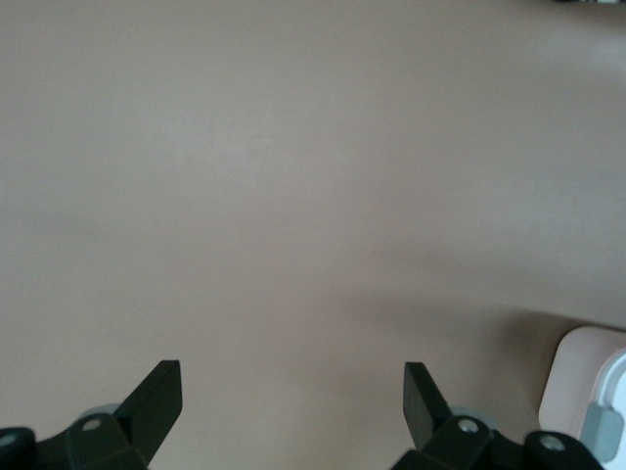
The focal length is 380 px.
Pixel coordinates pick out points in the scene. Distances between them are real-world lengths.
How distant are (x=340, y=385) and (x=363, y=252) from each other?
0.23 meters

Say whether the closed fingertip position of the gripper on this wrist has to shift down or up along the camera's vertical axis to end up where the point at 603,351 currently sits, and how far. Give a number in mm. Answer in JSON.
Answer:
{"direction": "down", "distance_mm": 81}

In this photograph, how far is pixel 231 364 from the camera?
64.9 centimetres

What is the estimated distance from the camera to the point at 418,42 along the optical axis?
1.873 ft

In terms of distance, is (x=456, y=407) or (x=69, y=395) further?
(x=69, y=395)

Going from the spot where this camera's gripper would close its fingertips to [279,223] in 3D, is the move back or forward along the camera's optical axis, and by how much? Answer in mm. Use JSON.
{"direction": "forward", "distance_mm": 452}

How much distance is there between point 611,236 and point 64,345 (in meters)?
0.93

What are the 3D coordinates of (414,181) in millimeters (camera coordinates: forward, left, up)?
(594, -154, 90)

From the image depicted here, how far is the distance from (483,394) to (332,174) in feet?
1.44

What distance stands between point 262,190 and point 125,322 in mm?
333

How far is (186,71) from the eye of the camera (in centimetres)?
60.0

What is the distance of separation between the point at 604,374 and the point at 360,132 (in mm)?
455

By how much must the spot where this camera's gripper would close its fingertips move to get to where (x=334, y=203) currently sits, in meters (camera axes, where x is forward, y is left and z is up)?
(0.442, -0.039, 0.120)

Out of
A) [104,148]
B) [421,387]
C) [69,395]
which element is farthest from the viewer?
[69,395]

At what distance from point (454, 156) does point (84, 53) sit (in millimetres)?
614

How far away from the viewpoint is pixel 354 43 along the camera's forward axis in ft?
1.90

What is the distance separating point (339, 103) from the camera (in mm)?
589

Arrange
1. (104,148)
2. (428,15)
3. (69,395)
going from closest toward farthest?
(428,15)
(104,148)
(69,395)

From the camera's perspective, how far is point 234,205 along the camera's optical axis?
2.028ft

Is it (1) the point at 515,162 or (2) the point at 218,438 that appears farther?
(2) the point at 218,438

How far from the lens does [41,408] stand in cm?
68.3

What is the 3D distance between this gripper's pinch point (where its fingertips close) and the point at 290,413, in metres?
0.54

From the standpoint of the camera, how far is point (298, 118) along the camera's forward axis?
0.60 metres

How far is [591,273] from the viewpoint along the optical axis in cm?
58.9

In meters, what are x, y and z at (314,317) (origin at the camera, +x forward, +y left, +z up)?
(0.629, 0.003, -0.130)

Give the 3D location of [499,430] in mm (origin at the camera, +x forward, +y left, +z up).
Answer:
(626, -305, -318)
